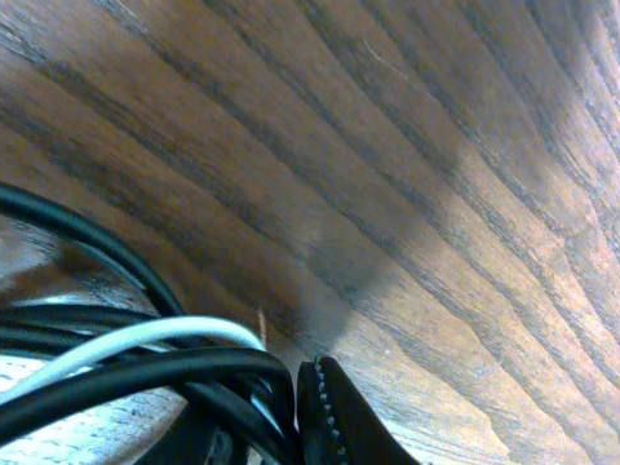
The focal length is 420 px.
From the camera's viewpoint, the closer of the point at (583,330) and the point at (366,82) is the point at (366,82).
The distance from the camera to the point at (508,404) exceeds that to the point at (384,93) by 7 cm.
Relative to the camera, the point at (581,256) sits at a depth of 12 cm.
